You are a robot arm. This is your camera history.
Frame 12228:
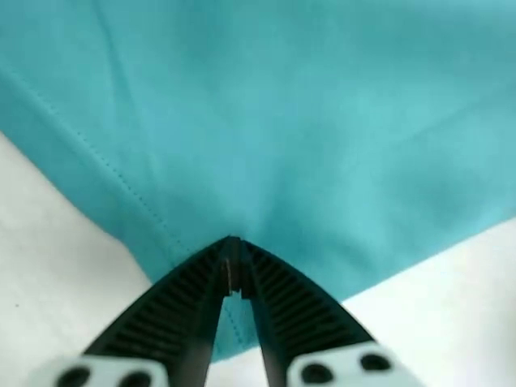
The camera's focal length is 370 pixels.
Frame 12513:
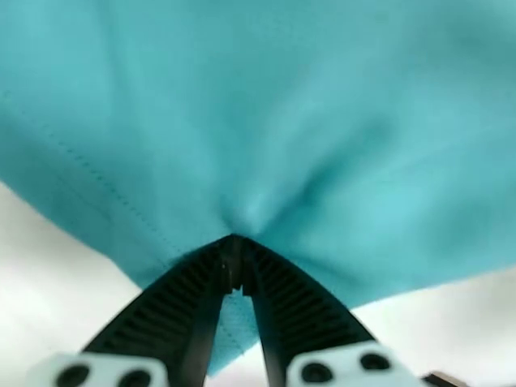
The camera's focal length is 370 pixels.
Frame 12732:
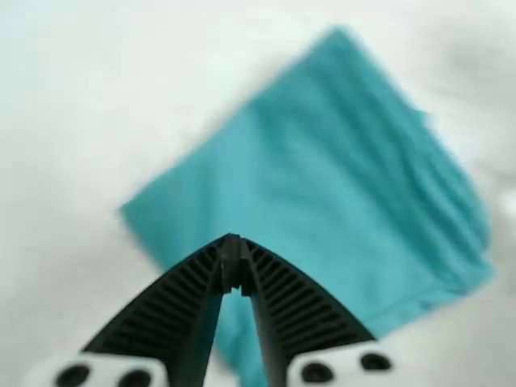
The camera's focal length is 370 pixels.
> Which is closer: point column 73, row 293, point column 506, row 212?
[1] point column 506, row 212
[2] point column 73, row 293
[1] point column 506, row 212
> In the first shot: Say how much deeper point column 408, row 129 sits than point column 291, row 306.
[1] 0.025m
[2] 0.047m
[1] 0.025m
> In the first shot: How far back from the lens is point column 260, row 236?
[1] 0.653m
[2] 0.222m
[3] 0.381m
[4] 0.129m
[4] 0.129m
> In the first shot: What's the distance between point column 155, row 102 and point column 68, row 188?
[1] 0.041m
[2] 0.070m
[1] 0.041m
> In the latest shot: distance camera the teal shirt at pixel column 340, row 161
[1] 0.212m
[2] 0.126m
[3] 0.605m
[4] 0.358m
[1] 0.212m
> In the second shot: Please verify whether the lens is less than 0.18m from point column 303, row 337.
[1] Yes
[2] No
[1] Yes
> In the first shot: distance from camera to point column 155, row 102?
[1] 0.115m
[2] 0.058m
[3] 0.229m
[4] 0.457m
[1] 0.115m
